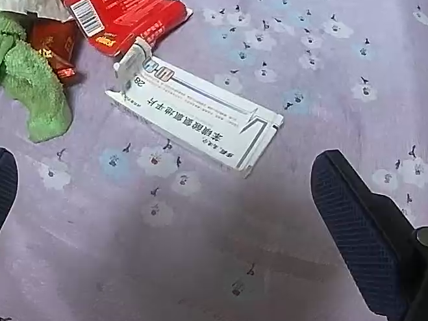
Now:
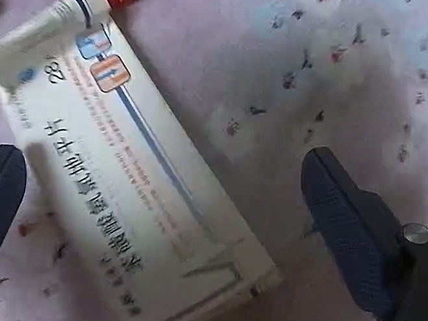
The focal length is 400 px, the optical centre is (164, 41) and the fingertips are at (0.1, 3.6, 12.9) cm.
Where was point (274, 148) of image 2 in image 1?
[250, 81]
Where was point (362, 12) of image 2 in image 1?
[263, 16]
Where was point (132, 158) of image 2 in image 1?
[193, 99]
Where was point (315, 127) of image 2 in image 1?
[264, 68]
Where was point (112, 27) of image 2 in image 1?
[154, 57]
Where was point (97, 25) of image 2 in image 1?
[149, 57]
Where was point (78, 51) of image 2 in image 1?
[145, 70]
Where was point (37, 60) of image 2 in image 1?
[131, 77]
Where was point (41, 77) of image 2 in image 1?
[134, 85]
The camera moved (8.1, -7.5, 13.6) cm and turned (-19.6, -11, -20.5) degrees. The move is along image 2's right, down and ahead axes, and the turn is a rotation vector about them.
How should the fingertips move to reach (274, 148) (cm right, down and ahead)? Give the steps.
Same point in image 1: (250, 81)
Lens distortion: small
Without the rotation = (250, 81) rotated by (19.6, 11, 20.5) degrees = (339, -12)
Shift in y = -12 − 148 = -160 px
Pixels from centre = -12 − 41 = -53 px
Depth = (focal length × move down − pixels from centre × move ahead) ÷ shift = (400 × (-7.5) − (-53) × 13.6) ÷ (-160) = (-3000 − (-720.8)) ÷ (-160) = -2279.2 ÷ (-160) = 14.2 cm
Right of the camera ≈ 4.1 cm
Down from the camera ≈ 4.0 cm
Offset = (right, down, depth) − fingertips = (4.1, 4.0, 14.2) − (0.1, 3.6, 12.9) = (4.0, 0.4, 1.3) cm
Would closing now pinch that exact spot? maybe
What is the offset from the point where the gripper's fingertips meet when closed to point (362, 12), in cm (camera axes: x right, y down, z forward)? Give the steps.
Same point in image 1: (263, 16)
Lens distortion: significant, but it mostly cancels in the depth
Without the rotation = (263, 16) rotated by (19.6, 11, 20.5) degrees = (389, -76)
Shift in y = -76 − 12 = -88 px
Pixels from centre = -76 − 41 = -117 px
Depth = (focal length × move down − pixels from centre × move ahead) ÷ shift = (400 × (-7.5) − (-117) × 13.6) ÷ (-88) = (-3000 − (-1591.2)) ÷ (-88) = -1408.8 ÷ (-88) = 16.0 cm
Right of the camera ≈ 8.7 cm
Down from the camera ≈ -1.3 cm
Offset = (right, down, depth) − fingertips = (8.7, -1.3, 16.0) − (0.1, 3.6, 12.9) = (8.6, -4.9, 3.1) cm
Would closing now pinch that exact spot? no
